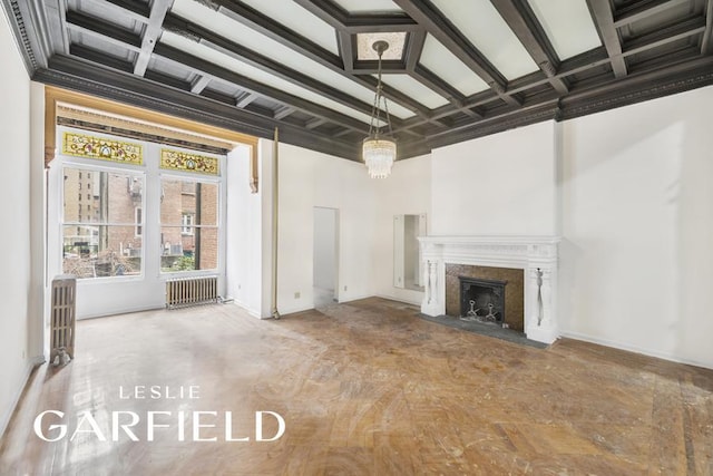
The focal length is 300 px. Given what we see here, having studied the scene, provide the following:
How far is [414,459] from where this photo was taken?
2.03 m

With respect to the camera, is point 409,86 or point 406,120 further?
point 406,120

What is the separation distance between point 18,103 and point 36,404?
278 cm

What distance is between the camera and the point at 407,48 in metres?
3.30

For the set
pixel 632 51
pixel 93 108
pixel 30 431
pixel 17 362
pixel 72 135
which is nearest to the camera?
pixel 30 431

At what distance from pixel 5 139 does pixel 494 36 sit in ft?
15.0

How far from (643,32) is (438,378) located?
4.24 metres

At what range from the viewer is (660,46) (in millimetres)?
3375

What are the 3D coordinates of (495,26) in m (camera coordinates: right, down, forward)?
(1.39, -2.13, 3.01)

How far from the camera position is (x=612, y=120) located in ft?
13.2

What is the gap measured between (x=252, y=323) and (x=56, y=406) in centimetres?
256

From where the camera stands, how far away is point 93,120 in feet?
15.3

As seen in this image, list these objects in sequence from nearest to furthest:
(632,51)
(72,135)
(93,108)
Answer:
(632,51)
(93,108)
(72,135)

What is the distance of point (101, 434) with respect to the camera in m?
2.26

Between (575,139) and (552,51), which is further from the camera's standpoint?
(575,139)

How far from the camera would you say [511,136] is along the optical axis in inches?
189

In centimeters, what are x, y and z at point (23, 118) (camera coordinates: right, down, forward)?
(-343, -123, 309)

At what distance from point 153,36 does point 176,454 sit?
12.2ft

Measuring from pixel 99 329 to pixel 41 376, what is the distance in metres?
1.62

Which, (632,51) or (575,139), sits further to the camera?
(575,139)

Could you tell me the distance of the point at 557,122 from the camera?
4.46m

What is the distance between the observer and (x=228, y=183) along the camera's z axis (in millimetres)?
6754

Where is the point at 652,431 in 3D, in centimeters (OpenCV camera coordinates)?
(229, 150, 232)
